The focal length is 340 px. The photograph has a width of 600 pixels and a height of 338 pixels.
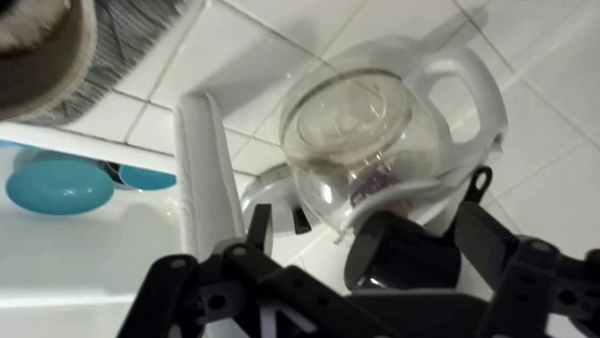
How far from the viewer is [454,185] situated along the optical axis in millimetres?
277

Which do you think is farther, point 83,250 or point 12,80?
point 83,250

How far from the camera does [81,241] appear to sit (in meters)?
0.623

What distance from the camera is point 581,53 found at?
377 mm

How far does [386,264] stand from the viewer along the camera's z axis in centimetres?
24.8

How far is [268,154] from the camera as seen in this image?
0.411m

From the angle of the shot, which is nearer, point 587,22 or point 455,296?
point 455,296

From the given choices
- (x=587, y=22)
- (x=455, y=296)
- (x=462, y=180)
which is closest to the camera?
(x=455, y=296)

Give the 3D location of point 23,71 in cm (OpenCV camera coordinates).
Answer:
(-18.7, -6.7, 23.0)

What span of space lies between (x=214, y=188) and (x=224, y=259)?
0.494 ft

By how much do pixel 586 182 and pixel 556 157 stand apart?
1.49 inches

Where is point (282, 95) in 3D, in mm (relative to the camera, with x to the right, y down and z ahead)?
(-20, -77, 347)

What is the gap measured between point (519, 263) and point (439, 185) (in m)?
0.184

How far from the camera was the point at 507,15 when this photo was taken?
0.351m

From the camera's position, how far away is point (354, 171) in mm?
302

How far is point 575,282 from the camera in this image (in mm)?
111

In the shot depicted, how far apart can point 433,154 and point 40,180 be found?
58.6 centimetres

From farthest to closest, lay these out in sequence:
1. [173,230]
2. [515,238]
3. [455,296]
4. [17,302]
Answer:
1. [173,230]
2. [17,302]
3. [515,238]
4. [455,296]

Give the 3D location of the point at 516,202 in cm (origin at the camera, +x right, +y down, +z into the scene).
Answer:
(24.9, 3.6, 40.1)

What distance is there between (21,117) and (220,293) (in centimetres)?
19.9

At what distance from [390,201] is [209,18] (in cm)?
20.4

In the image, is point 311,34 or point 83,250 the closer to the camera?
point 311,34

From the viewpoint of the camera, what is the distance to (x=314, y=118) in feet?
1.158
